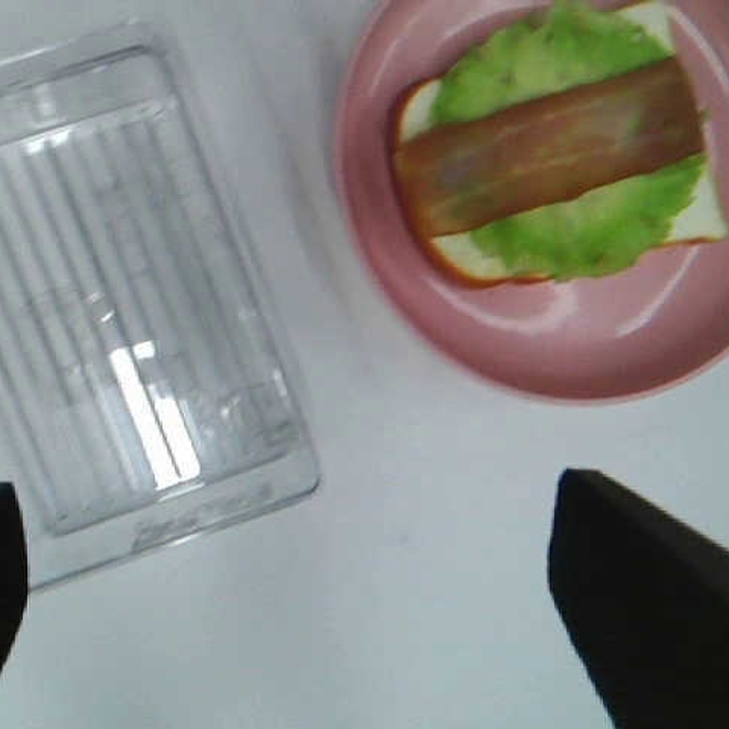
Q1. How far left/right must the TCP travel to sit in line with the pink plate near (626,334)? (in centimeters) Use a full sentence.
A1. To be in line with the pink plate near (626,334), the fingertips should slide 15.9 centimeters right.

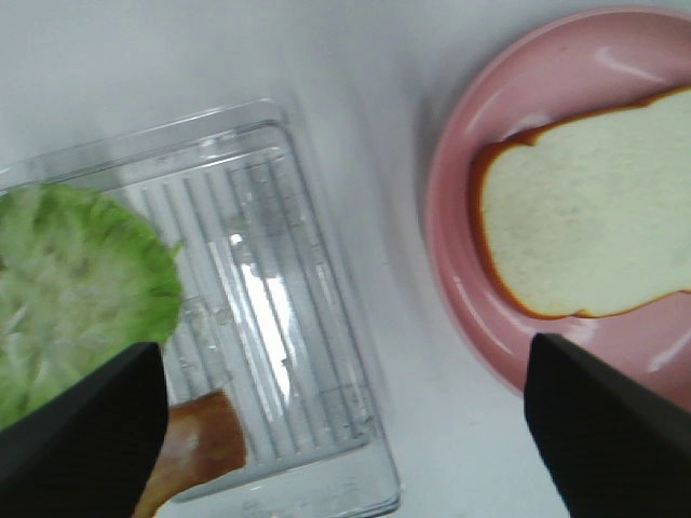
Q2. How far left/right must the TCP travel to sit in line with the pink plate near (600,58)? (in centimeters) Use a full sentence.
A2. To be in line with the pink plate near (600,58), the fingertips should slide 13.5 centimeters right.

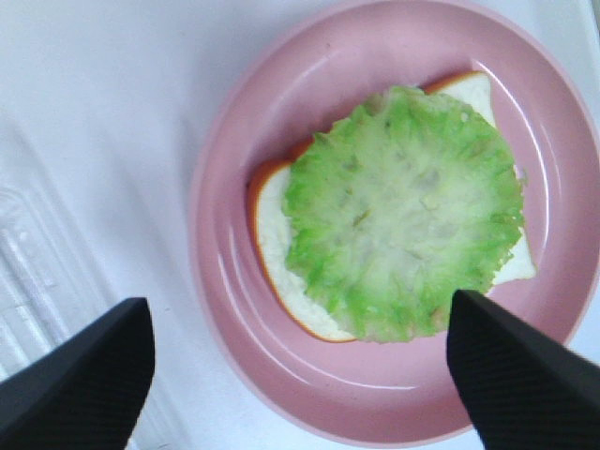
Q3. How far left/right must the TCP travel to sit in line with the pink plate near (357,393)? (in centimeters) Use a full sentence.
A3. To be in line with the pink plate near (357,393), the fingertips should slide 3.2 centimeters right.

